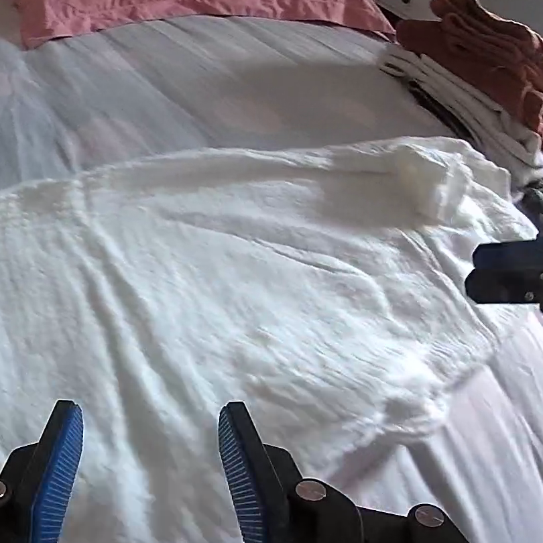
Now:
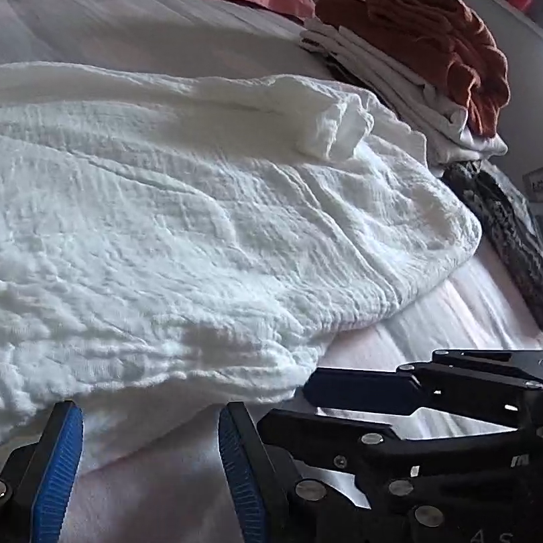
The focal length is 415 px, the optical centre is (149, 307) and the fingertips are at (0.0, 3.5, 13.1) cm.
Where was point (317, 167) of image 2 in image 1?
[434, 229]
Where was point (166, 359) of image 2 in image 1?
[376, 425]
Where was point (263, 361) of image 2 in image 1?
[423, 413]
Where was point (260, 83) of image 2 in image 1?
[382, 150]
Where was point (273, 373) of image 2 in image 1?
[428, 421]
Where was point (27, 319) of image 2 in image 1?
[293, 410]
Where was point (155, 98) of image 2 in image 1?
[303, 173]
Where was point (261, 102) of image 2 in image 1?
[385, 167]
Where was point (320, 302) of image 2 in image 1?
[451, 361]
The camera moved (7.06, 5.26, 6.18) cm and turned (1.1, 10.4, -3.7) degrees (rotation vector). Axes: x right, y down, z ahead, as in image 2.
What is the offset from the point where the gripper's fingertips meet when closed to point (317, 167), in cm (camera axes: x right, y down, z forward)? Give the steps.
Match in image 1: (434, 229)
Lens distortion: large, but it has little effect on this depth
Without the rotation = (434, 229) rotated by (-1.1, -10.4, 3.7) degrees = (337, 259)
Shift in y = 259 - 167 = 92 px
Pixels from centre = 259 - 307 = -48 px
Depth = (focal length * move down - pixels from centre * move ahead) / shift = (415 * 5.26 - (-48) * 6.18) / 92 = (2182.9 - (-296.64)) / 92 = 2479.54 / 92 = 27.0 cm
Right of the camera ≈ 12.1 cm
Down from the camera ≈ -10.1 cm
From the fingertips = (right, down, depth) - fingertips = (12.1, -10.1, 27.0) - (0.0, 3.5, 13.1) = (12.1, -13.6, 13.9) cm
Between the fingers? no
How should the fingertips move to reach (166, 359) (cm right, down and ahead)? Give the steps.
Match in image 1: (376, 425)
Lens distortion: too large to triangulate
Estimated depth ≈ 14.4 cm
Right of the camera = (x - centre x) * depth / focal length = (166 - 149) * 14.4 / 415 = 0.6 cm
Down from the camera = (y - centre y) * depth / focal length = (359 - 307) * 14.4 / 415 = 1.8 cm
From the fingertips = (right, down, depth) - fingertips = (0.6, 1.8, 14.4) - (0.0, 3.5, 13.1) = (0.6, -1.7, 1.3) cm
Between the fingers? no
